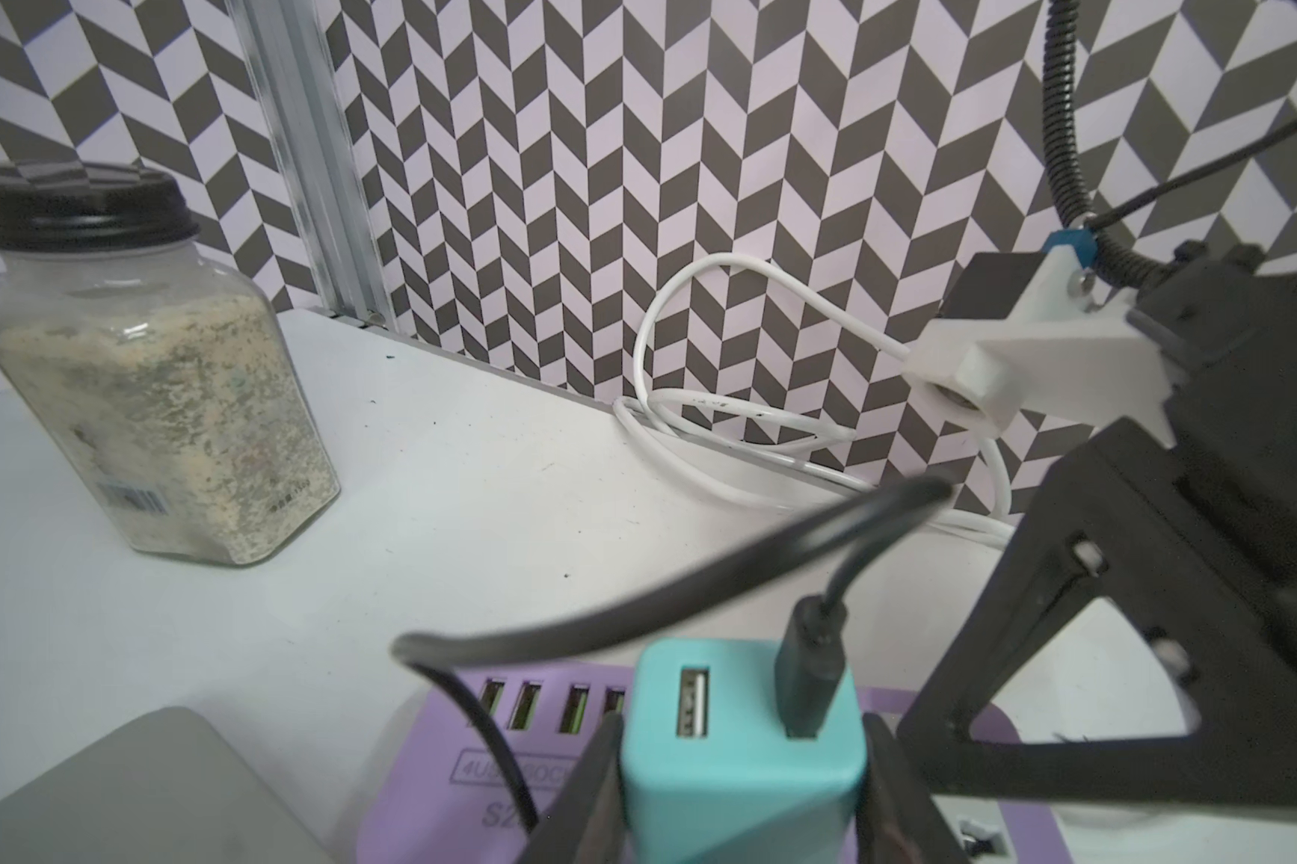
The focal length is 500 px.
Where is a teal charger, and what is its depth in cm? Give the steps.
Pixel: (732, 791)
Endpoints: (620, 751), (866, 751)
Size in pixels = 866 - 620 = 246 px
Actual size ≈ 3.9 cm
Distance from the camera = focal length × actual size / size in pixels = 500 × 3.9 / 246 = 7.9 cm
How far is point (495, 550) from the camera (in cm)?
21.3
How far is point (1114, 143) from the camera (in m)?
0.230
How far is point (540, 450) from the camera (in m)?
0.271
